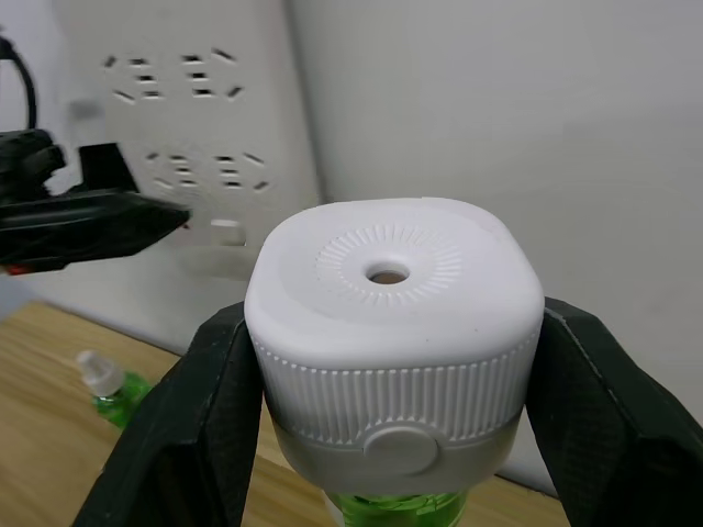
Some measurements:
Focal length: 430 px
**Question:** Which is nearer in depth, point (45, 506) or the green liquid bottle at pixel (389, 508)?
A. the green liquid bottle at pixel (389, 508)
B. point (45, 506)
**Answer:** A.

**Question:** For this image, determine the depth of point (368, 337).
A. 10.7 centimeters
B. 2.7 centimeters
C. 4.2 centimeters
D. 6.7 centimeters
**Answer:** D.

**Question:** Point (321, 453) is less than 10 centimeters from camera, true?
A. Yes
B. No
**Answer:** A.

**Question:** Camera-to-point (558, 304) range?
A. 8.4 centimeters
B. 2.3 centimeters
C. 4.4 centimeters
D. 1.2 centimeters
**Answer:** A.

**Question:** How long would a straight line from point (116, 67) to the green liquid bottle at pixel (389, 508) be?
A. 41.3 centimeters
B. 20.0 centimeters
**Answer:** B.

